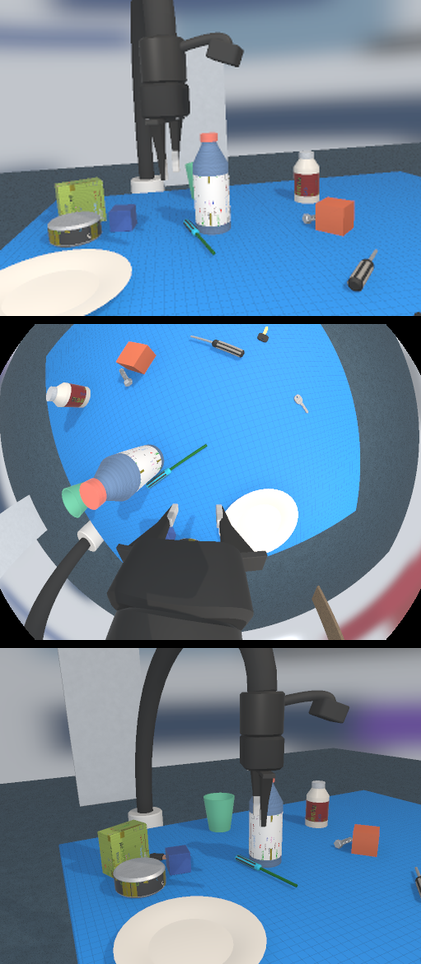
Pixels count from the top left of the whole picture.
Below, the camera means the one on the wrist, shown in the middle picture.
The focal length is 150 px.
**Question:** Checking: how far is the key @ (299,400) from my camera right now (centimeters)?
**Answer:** About 22.0 centimeters.

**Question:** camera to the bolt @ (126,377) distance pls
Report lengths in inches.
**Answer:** Depth: 7.9 inches.

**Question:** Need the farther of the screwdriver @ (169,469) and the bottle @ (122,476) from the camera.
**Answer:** I'd go with the screwdriver.

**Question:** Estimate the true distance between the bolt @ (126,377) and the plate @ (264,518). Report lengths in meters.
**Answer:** Somewhere around 0.416 meters.

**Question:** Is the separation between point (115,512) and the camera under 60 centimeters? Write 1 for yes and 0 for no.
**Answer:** 1

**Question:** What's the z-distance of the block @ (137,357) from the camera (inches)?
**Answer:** Close to 6.3 inches.

